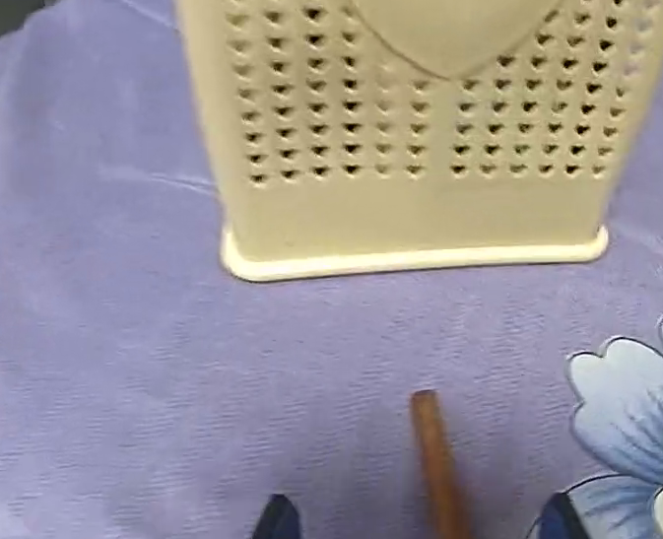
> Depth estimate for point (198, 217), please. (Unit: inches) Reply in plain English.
Relative to the camera, point (198, 217) sits at a depth of 8.6in.
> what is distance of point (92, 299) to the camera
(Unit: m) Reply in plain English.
In this image, the depth of point (92, 299) is roughly 0.193m.
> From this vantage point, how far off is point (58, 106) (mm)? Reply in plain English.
Point (58, 106) lies at roughly 288mm from the camera.
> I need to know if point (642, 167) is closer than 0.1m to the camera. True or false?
false
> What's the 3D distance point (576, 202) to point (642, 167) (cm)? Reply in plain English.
A straight line from point (576, 202) to point (642, 167) would be 7.6cm long.
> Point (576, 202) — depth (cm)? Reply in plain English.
From the viewpoint of this photo, point (576, 202) is 18.0cm away.
